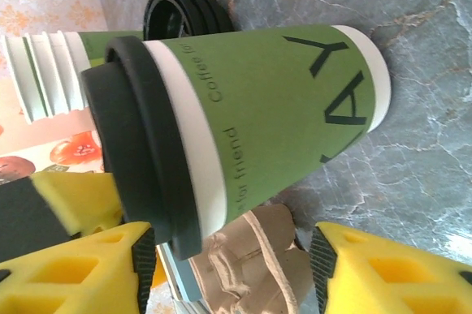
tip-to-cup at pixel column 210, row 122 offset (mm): left by 7; up by 27; forward by 20
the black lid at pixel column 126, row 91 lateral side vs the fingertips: left
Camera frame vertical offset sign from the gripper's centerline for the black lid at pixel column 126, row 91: up
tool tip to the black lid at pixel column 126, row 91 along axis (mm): 23
